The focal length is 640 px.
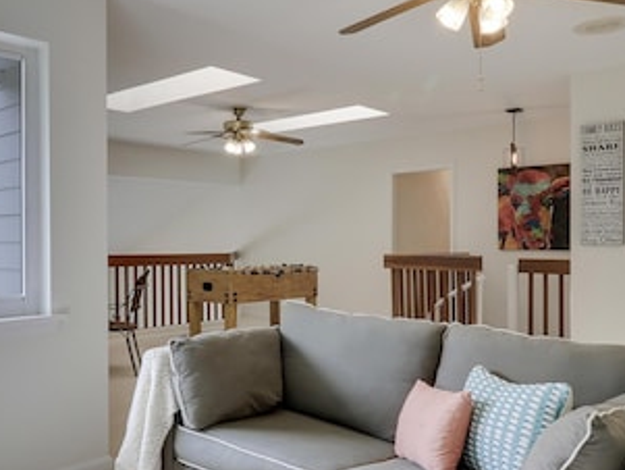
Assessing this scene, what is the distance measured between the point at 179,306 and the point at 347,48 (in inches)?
166

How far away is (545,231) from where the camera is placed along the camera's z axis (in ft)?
22.3

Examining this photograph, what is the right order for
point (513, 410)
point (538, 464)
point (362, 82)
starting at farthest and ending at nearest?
1. point (362, 82)
2. point (513, 410)
3. point (538, 464)

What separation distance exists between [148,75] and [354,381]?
322 centimetres

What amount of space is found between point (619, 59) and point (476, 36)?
238 centimetres

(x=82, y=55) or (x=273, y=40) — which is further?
(x=273, y=40)

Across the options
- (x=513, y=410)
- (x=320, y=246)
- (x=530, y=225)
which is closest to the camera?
(x=513, y=410)

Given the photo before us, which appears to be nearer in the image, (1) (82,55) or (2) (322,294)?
(1) (82,55)

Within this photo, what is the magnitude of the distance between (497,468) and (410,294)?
432 cm

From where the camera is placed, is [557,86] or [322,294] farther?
[322,294]

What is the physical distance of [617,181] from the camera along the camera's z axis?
4.88 meters

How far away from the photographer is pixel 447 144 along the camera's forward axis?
7.59m

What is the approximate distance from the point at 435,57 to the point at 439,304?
92.4 inches

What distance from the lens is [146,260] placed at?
701 centimetres

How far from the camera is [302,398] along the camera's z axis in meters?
2.70

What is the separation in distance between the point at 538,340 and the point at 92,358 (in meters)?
2.11

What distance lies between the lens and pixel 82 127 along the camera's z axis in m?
3.15

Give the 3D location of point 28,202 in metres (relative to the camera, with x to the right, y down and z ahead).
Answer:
(-1.36, -0.15, 2.97)

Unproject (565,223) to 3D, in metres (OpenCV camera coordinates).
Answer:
(2.53, -0.10, 6.67)

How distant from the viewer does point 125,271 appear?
22.5 ft

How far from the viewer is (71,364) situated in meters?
3.06

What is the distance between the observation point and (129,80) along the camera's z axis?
16.2 ft

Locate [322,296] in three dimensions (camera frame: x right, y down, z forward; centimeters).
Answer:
(12, 85, 871)
